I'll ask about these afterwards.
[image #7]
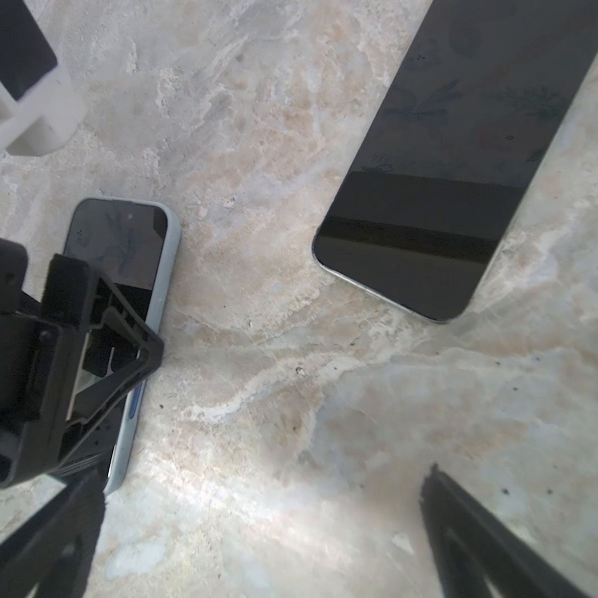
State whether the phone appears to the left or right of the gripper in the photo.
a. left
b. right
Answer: b
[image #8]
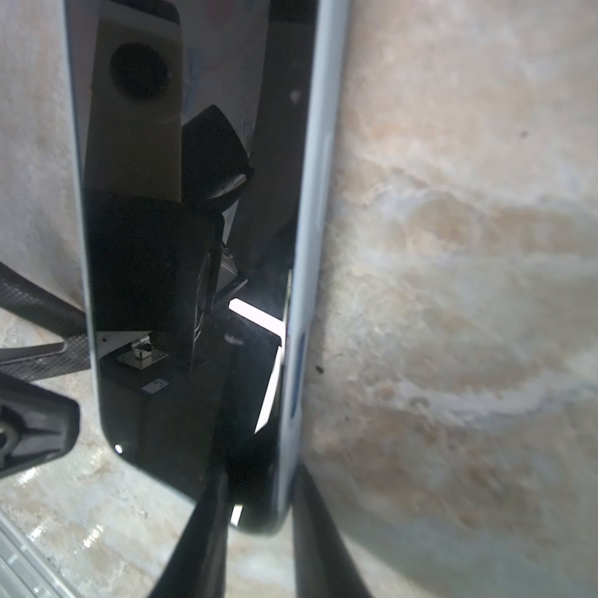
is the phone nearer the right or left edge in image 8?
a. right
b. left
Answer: b
